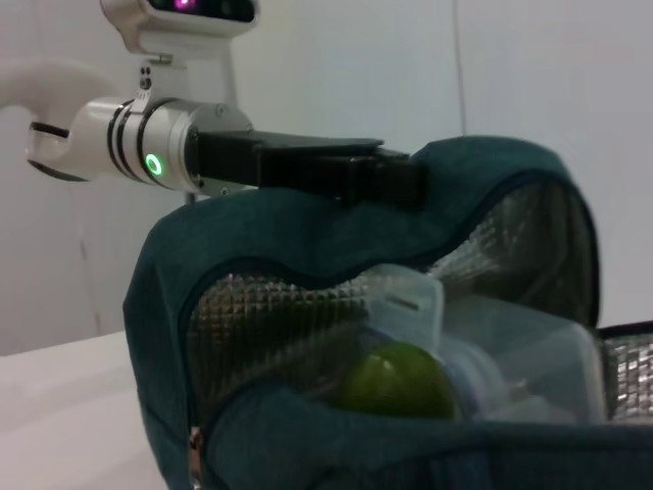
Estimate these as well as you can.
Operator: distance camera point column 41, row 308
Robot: 1.266 meters
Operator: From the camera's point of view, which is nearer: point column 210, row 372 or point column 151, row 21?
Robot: point column 210, row 372
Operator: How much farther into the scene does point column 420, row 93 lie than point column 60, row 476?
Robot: 0.285 meters
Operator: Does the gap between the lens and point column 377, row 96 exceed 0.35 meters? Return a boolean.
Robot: true
